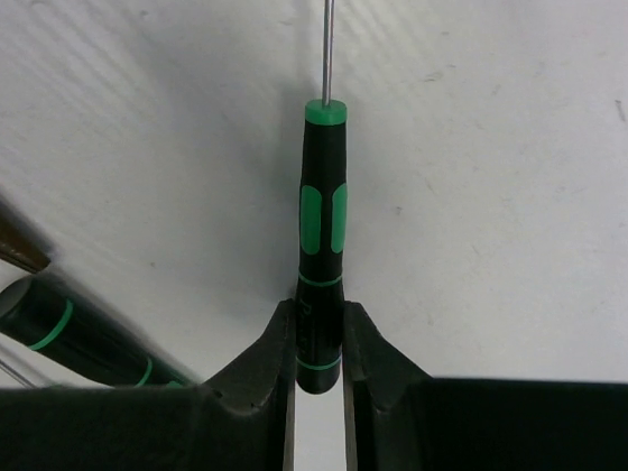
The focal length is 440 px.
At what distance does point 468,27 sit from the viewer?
0.368 feet

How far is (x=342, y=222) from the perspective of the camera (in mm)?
120

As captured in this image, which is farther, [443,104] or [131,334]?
[131,334]

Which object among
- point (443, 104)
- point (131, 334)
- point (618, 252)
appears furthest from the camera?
point (618, 252)

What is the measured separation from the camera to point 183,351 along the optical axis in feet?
0.518

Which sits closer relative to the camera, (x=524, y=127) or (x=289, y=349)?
(x=289, y=349)

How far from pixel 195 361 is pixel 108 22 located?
0.114 meters

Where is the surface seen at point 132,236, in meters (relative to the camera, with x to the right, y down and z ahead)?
(-0.052, 0.000, 0.127)

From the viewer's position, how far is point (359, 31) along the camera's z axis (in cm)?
10.8

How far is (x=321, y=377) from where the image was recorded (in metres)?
0.144

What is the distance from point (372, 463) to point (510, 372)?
18.4 centimetres

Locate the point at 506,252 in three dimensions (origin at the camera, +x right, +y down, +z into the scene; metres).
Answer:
(0.072, 0.007, 0.163)

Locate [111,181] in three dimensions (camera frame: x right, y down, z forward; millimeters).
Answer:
(-53, -14, 116)

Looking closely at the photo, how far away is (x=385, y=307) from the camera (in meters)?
0.167

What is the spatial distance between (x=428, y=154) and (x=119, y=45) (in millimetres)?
86

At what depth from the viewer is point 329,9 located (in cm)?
10.3

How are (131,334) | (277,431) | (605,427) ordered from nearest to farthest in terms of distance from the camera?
(605,427) < (277,431) < (131,334)

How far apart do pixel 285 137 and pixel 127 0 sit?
0.154ft

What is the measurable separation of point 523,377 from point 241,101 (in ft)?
0.635

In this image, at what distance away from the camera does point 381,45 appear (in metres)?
0.110

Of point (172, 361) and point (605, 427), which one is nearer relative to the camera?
point (605, 427)

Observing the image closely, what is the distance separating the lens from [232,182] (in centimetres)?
12.4

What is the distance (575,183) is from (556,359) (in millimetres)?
107
